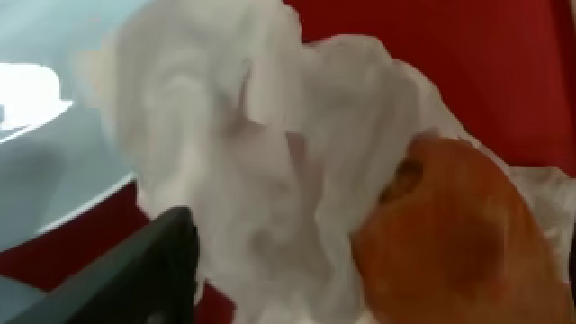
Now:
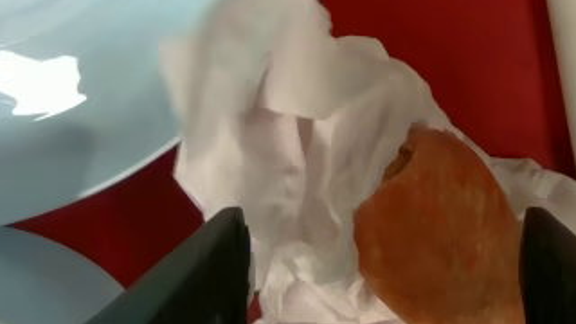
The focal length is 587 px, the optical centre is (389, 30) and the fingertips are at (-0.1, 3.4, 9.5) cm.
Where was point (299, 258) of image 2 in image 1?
[296, 292]
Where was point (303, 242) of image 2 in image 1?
[299, 273]
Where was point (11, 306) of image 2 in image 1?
out of view
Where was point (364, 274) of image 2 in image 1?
[371, 307]
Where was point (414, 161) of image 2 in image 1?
[426, 176]
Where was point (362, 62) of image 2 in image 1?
[359, 67]
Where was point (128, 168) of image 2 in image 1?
[99, 194]
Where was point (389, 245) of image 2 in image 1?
[400, 274]
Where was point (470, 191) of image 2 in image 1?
[492, 208]
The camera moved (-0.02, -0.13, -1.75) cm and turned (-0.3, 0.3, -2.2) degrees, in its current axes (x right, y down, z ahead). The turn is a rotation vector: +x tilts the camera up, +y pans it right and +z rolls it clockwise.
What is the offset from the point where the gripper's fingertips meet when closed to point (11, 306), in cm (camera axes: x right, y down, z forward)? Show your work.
In image 1: out of view, so can't triangulate
Estimated depth ≈ 11.3 cm
Right of the camera ≈ -7.4 cm
Down from the camera ≈ 5.4 cm
Offset = (right, down, depth) - fingertips = (-7.4, 5.4, 11.3) - (-0.1, 3.4, 9.5) = (-7.3, 2.0, 1.8) cm
Would closing now pinch that exact spot? no
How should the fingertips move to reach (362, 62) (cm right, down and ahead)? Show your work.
In image 1: (359, 67)
Lens distortion: small
Without the rotation = (359, 67) rotated by (0.3, -0.3, 2.2) degrees = (355, 63)
Parallax in x = 355 - 362 = -7 px, too small to triangulate
Estimated depth ≈ 12.0 cm
Right of the camera = (x - centre x) * depth / focal length = (362 - 389) * 12.0 / 587 = -0.6 cm
Down from the camera = (y - centre y) * depth / focal length = (62 - 30) * 12.0 / 587 = 0.7 cm
Offset = (right, down, depth) - fingertips = (-0.6, 0.7, 12.0) - (-0.1, 3.4, 9.5) = (-0.5, -2.7, 2.5) cm
Would closing now pinch that exact spot? no
